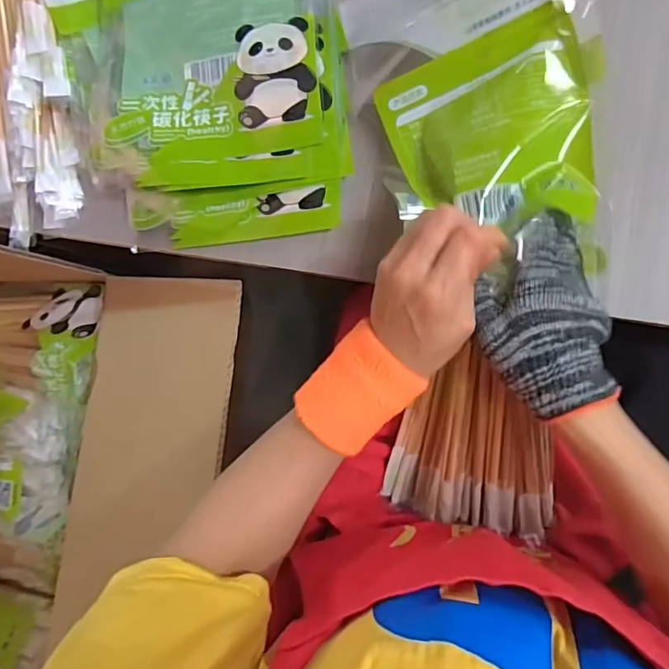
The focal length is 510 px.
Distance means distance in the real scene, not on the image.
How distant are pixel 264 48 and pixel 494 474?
40.8 centimetres

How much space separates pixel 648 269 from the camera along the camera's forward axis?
0.371m

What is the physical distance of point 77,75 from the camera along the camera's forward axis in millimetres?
451

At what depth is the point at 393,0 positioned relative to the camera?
0.400 metres

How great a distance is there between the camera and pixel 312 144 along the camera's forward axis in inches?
16.45

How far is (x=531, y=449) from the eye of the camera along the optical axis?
0.389 m

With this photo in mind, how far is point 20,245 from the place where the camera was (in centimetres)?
48.7

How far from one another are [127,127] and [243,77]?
110 mm

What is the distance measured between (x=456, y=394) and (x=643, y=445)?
12.5cm

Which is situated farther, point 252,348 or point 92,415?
point 252,348

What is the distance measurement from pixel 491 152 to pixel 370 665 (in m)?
0.298

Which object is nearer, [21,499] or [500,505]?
[500,505]

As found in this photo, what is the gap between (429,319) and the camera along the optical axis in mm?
294

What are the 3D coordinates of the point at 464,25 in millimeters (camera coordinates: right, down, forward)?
(101, -240, 357)

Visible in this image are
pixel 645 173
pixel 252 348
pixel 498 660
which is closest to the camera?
pixel 498 660

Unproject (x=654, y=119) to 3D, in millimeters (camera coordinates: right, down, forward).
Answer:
(260, -174, 369)

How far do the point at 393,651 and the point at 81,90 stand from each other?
48.3 cm

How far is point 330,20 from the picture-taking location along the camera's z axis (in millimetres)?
421

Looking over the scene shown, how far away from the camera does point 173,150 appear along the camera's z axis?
439 mm

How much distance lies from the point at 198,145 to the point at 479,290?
276 mm

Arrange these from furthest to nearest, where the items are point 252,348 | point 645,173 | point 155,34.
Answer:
point 252,348
point 155,34
point 645,173

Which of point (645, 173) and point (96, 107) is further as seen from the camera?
point (96, 107)

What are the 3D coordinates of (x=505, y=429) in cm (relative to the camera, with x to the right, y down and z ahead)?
(13.2, 6.9, 38.8)
